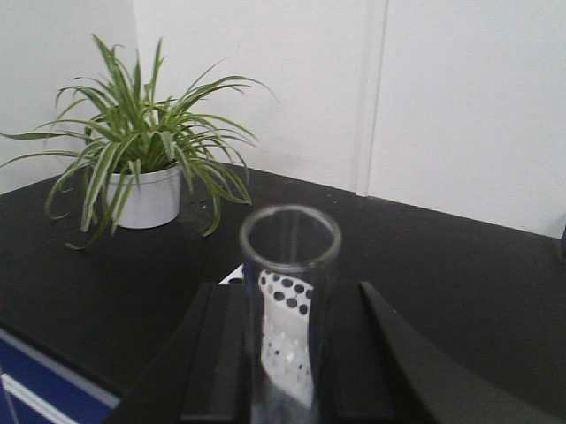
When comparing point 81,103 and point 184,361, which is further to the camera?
point 81,103

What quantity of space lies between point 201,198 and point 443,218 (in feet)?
1.858

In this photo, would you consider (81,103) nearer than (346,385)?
No

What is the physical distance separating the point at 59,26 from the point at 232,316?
1.205 metres

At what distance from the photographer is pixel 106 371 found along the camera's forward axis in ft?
1.861

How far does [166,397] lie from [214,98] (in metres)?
1.215

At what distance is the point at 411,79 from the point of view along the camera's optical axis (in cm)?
95.8

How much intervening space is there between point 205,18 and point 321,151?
0.469 meters

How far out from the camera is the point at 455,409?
0.065 meters

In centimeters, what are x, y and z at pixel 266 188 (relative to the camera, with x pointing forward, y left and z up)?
(112.6, 4.3, 2.6)

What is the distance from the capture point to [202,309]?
0.336 feet

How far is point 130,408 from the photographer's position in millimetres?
70

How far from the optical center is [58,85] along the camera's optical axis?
43.80 inches

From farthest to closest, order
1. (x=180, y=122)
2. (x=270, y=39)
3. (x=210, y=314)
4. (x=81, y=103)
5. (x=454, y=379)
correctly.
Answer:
(x=81, y=103) → (x=270, y=39) → (x=180, y=122) → (x=210, y=314) → (x=454, y=379)

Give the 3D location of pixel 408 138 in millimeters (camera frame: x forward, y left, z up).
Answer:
(1006, -286, 139)

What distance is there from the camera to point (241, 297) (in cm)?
10.6

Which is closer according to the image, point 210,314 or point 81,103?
point 210,314

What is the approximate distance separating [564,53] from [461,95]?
0.190 metres

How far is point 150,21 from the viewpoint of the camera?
1.251 m

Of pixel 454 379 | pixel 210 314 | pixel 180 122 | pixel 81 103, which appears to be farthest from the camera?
pixel 81 103

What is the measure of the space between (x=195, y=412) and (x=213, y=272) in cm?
71.7

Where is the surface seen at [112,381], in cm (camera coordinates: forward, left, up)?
(55.5, 21.5, -23.1)

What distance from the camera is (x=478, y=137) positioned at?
934 millimetres
